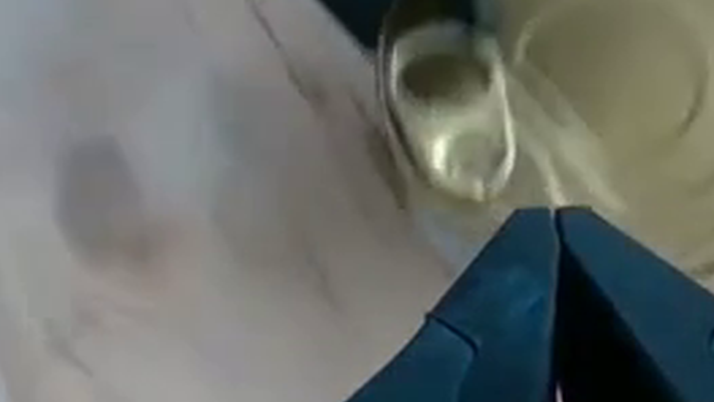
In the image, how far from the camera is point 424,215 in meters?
0.183

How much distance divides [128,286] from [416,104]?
70 mm

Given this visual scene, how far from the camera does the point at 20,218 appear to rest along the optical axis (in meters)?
0.192

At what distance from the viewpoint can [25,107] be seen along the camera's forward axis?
7.93 inches

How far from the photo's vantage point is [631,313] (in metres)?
0.075

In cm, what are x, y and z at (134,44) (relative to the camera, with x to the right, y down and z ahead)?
(-4.9, -3.6, 20.4)

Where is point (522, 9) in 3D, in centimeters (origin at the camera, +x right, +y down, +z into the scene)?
(3.4, -3.9, 17.7)

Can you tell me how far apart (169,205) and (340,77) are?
0.045 metres

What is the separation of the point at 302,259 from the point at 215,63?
0.050 m

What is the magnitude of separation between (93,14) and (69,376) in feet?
0.264

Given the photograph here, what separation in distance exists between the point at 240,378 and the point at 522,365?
116 mm

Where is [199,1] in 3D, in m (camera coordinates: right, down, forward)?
(-0.036, -0.046, 0.206)

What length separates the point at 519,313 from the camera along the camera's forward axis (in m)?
0.076

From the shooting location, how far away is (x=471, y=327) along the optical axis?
0.241ft

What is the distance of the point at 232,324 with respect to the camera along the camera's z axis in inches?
7.09

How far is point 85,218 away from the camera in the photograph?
0.626 feet

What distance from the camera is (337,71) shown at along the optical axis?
197mm

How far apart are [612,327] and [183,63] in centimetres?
14.6
